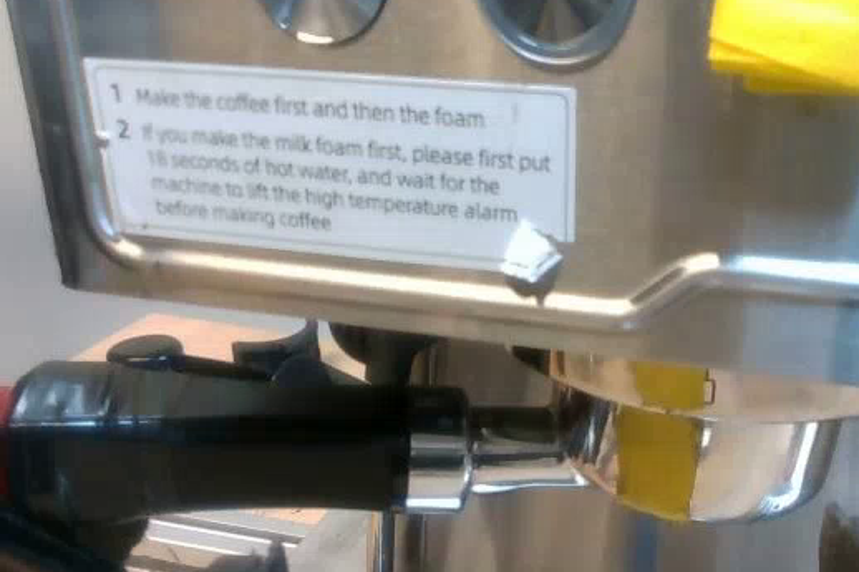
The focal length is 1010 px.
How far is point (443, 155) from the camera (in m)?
0.141
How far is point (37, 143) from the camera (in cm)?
15.5
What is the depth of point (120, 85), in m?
0.148
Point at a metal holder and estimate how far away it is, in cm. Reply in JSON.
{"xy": [755, 468], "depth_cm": 18.6}
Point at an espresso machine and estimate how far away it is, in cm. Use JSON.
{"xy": [780, 307], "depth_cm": 13.8}
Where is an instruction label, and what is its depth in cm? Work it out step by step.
Position in the image: (332, 158)
Opposite edges: (321, 254), (333, 72)
Apparent size = √((333 − 321)² + (254 − 72)²) = 182 px
Real size ≈ 2.6 cm
Depth = focal length × real size ÷ apparent size = 1010 × 2.6 ÷ 182 = 14.4 cm
